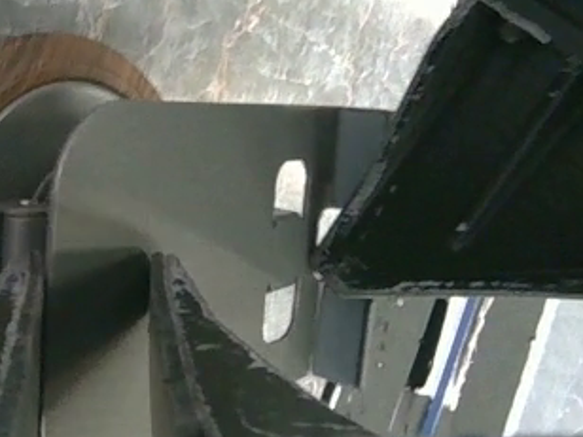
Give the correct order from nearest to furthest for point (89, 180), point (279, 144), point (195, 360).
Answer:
point (195, 360), point (89, 180), point (279, 144)

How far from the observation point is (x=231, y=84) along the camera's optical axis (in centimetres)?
24.4

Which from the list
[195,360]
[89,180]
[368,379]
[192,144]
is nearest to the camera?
[195,360]

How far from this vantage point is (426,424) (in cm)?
34.5

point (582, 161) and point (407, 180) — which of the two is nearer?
point (582, 161)

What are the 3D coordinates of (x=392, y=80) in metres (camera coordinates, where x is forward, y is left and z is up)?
(0.296, -0.034, 0.048)

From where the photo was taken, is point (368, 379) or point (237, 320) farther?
point (368, 379)

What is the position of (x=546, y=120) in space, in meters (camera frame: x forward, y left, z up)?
(0.161, -0.045, 0.018)

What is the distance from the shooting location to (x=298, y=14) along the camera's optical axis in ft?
0.845

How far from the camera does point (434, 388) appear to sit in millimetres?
346

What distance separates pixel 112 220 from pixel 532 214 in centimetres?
8.1

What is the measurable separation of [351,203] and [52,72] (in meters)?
0.080

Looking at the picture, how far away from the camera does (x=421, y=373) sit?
340 millimetres

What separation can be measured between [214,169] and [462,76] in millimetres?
52

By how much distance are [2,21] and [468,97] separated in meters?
0.107

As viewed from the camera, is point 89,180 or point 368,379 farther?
point 368,379

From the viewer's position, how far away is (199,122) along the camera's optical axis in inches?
6.15

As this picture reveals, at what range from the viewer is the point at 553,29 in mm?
146

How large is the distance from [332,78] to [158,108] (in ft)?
0.449

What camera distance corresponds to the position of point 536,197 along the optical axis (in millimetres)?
168

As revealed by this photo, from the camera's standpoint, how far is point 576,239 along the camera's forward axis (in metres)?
0.165

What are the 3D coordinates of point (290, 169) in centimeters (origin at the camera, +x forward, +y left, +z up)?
(19.2, 0.1, 1.1)

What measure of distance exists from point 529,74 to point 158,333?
0.315ft
